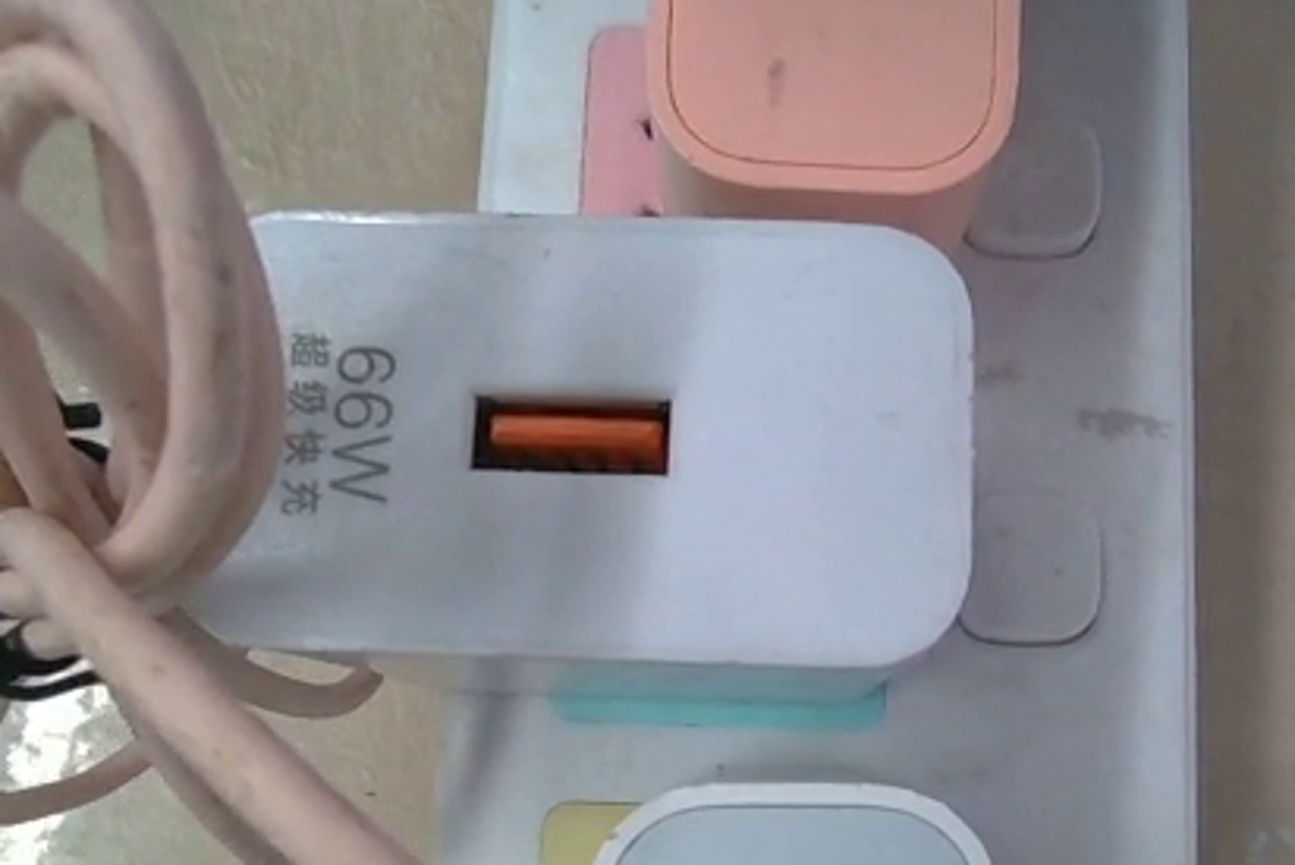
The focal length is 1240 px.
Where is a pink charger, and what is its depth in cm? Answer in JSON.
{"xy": [831, 26], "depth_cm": 9.2}
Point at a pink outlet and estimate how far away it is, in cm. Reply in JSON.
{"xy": [620, 161], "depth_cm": 13.4}
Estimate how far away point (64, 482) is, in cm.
7.0
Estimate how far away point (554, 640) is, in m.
0.079
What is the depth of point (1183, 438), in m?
0.132
